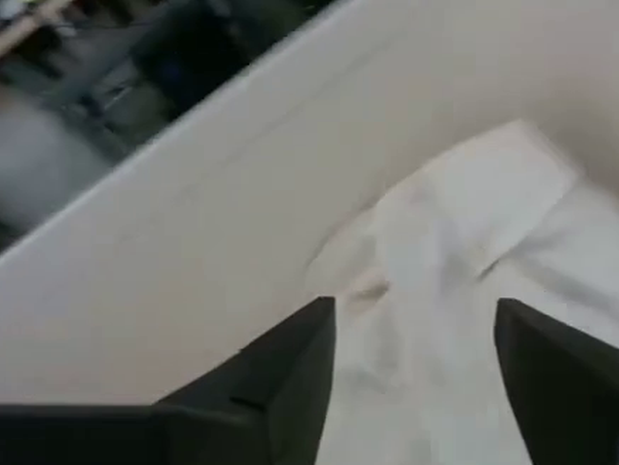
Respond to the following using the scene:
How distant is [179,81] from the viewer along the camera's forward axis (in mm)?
2538

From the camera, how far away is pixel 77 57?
2586mm

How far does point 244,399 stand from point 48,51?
296.9 centimetres

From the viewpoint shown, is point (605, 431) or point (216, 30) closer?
point (605, 431)

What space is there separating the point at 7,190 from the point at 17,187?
10.0 centimetres

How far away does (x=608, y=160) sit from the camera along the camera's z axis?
27.7cm

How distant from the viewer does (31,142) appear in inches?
122.52

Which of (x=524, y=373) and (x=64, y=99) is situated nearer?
(x=524, y=373)

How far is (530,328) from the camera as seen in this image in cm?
8.1

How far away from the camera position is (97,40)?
8.355ft

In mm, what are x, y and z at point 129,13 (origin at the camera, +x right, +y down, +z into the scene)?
(-919, -1131, 2525)

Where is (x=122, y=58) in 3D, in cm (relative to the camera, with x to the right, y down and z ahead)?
(-95.8, -89.8, 253.1)

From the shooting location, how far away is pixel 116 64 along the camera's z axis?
2.553 meters

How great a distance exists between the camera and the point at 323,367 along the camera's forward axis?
0.088 m

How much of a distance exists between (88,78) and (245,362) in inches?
113.67

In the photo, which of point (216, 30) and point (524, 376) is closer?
point (524, 376)

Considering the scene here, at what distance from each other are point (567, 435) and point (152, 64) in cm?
272.6
